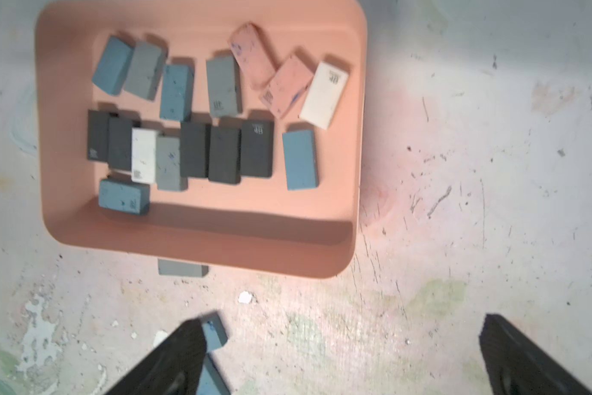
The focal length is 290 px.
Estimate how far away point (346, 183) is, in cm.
24.1
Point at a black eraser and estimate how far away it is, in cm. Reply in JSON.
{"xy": [258, 130], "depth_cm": 23.9}
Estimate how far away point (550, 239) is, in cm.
21.8
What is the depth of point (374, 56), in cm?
23.1
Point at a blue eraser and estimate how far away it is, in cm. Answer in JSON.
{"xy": [113, 66], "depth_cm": 26.0}
